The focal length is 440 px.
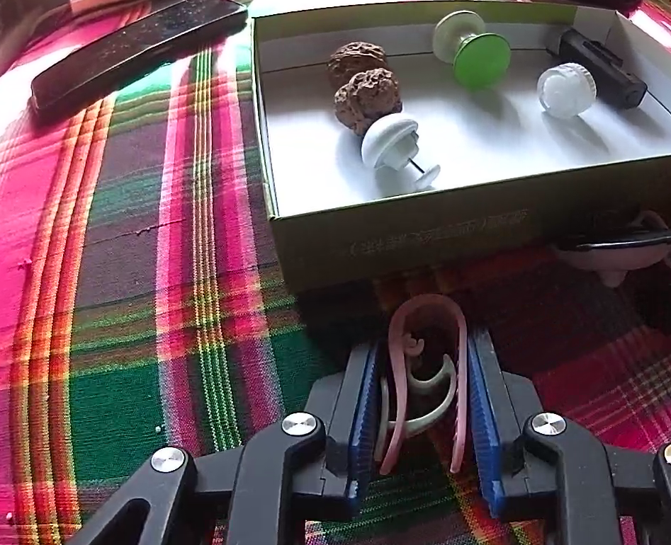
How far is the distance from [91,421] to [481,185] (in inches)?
5.66

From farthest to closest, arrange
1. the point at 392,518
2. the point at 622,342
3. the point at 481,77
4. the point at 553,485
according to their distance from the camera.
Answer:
the point at 481,77 > the point at 622,342 > the point at 392,518 > the point at 553,485

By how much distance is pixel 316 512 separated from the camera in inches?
2.89

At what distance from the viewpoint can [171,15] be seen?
269 millimetres

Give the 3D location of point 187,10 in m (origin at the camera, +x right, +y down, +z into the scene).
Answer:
(-0.121, -0.189, 0.272)

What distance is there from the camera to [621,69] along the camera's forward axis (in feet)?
0.62

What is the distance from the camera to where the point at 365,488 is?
0.08m

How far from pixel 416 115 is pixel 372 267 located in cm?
9.5

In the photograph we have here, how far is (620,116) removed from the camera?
0.19 metres

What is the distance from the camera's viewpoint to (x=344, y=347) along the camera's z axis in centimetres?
13.4

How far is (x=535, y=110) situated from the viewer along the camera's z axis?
0.642 feet

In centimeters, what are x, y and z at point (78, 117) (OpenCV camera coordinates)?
(-15.8, -8.5, 21.7)

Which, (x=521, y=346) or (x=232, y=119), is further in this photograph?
(x=232, y=119)

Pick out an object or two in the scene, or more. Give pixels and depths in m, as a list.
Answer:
- pink clip [426,366]: 0.123 m
- dark remote [137,51]: 0.236 m
- green-sided box [421,238]: 0.131 m

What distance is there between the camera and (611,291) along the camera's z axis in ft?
0.45

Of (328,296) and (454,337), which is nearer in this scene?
(454,337)

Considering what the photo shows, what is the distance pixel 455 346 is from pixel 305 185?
8.7cm

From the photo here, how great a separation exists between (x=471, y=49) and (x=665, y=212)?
0.395 feet
